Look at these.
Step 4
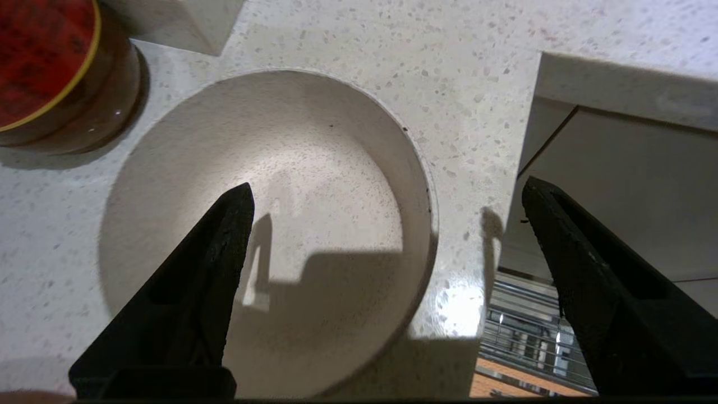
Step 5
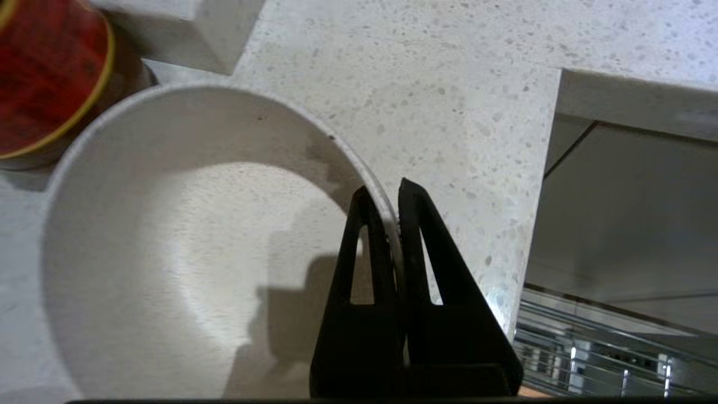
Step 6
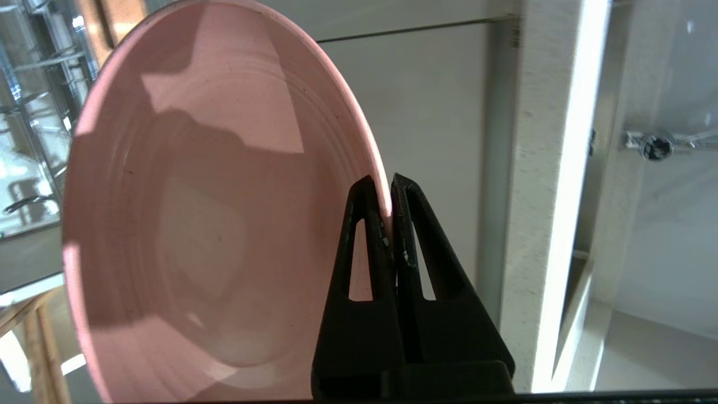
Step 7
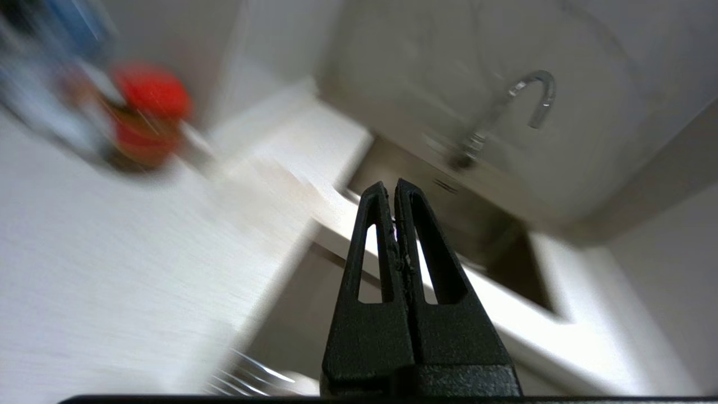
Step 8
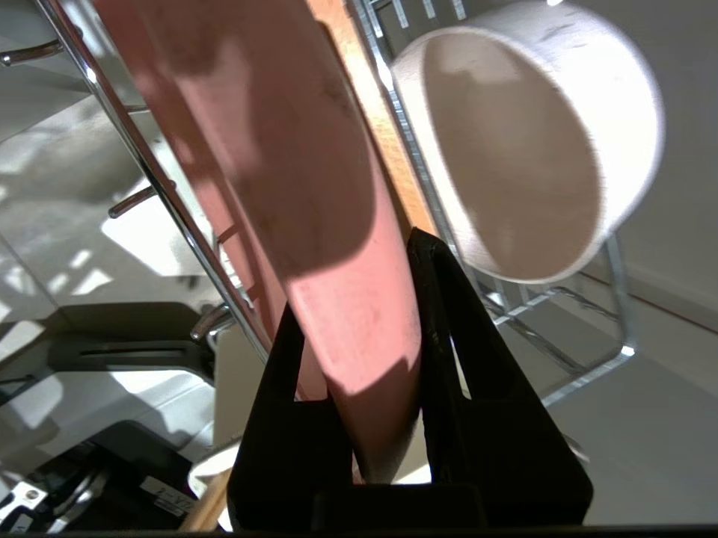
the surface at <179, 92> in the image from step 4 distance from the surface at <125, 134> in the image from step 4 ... 1.6 inches
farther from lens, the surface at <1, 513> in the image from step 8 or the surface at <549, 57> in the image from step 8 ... the surface at <1, 513> in the image from step 8
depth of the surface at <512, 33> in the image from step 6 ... 11.6 inches
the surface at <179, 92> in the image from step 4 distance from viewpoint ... 8.5 inches
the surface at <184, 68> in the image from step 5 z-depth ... 9.0 inches
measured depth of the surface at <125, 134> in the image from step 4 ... 8.5 inches
